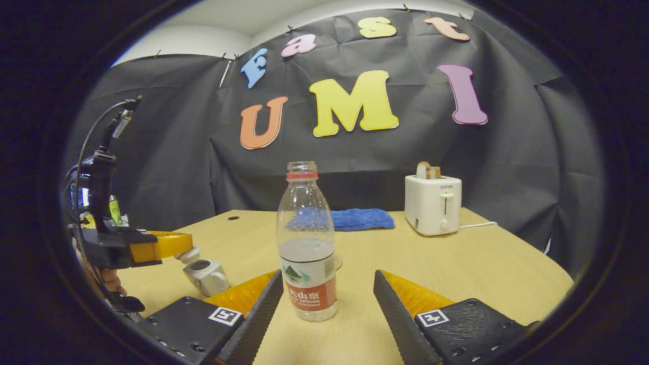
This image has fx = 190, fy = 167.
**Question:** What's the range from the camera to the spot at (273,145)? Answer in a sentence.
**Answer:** The distance between the lens and the spot at (273,145) is 0.825 meters.

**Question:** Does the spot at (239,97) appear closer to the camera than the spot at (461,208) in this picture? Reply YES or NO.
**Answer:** NO.

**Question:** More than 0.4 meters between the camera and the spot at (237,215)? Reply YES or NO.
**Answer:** YES.

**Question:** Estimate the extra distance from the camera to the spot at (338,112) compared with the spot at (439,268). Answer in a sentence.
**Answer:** The range offset of the spot at (338,112) beyond the spot at (439,268) is 0.453 meters.

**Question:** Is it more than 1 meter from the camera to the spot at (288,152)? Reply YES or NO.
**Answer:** NO.

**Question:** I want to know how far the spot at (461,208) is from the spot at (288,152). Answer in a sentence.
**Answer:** The real-world distance between the spot at (461,208) and the spot at (288,152) is approximately 0.752 meters.

